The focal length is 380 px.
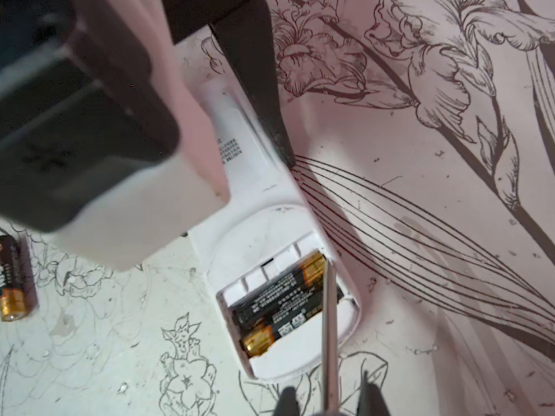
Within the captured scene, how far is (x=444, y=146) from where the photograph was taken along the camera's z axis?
0.578ft

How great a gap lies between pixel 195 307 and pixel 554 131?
188mm

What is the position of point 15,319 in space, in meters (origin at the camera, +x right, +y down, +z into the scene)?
(-0.127, 0.051, 0.209)

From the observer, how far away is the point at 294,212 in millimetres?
168

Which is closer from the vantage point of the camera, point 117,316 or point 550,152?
point 550,152

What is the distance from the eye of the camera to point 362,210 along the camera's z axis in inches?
7.03

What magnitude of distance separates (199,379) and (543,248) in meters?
0.159

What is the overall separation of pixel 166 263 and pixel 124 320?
0.099ft

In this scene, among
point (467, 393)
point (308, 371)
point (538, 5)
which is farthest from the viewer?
point (538, 5)

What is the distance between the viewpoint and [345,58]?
20.9 cm

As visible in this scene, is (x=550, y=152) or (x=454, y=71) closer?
(x=550, y=152)

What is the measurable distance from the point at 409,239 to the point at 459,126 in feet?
0.200

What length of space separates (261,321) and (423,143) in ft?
0.361

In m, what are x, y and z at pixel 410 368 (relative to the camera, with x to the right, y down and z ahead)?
(0.055, 0.061, 0.151)

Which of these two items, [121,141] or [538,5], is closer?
[121,141]

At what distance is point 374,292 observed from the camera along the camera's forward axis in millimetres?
165

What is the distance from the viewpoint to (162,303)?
0.632 ft

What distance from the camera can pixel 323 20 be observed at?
0.733ft

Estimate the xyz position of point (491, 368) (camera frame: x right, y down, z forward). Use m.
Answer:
(0.085, 0.059, 0.142)

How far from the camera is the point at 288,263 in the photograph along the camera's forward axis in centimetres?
16.4

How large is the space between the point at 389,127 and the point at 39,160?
0.533 ft

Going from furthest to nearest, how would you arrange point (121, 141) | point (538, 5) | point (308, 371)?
point (538, 5) → point (308, 371) → point (121, 141)

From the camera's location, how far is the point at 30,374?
0.657ft
